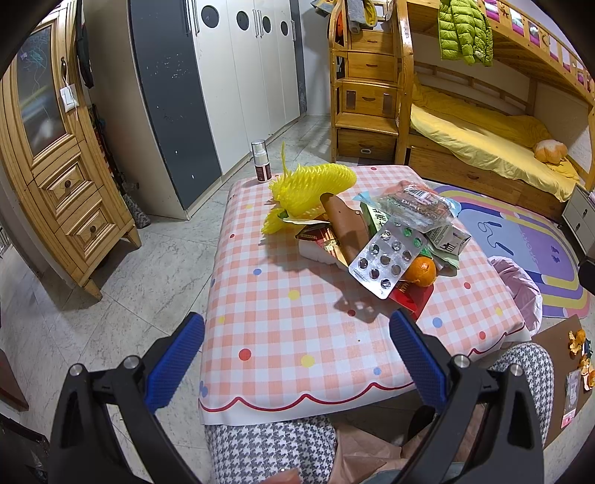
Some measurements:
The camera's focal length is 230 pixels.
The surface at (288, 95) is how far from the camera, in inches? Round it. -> 74 in
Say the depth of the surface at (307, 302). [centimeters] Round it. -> 28 cm
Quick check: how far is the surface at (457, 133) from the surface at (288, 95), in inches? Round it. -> 63 in
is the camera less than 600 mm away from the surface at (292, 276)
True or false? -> true
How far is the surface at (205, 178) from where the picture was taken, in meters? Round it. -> 1.19 m
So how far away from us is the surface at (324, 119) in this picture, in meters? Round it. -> 2.30 m
